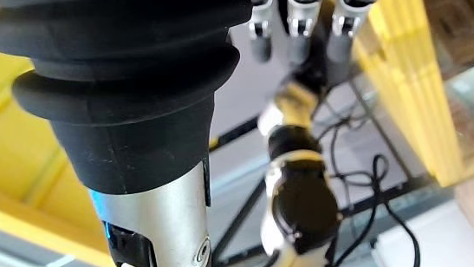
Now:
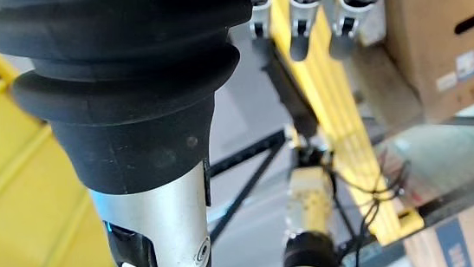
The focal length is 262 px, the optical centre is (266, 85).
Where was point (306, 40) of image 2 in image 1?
on the gripper
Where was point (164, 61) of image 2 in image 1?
on the gripper
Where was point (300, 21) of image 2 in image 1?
on the gripper
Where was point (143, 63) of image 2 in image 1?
on the gripper
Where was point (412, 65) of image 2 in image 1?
out of view
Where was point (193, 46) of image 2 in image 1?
on the gripper
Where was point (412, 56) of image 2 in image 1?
out of view
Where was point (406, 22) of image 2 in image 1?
out of view
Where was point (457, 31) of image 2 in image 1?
out of view
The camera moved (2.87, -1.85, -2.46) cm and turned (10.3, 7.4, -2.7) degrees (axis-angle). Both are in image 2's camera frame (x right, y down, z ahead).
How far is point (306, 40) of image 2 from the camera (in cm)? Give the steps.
Same point in image 1: it moves with the camera, so can't triangulate
Depth ≈ 18.2 cm
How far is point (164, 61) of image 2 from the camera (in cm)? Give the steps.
Same point in image 1: it moves with the camera, so can't triangulate
Depth ≈ 6.1 cm
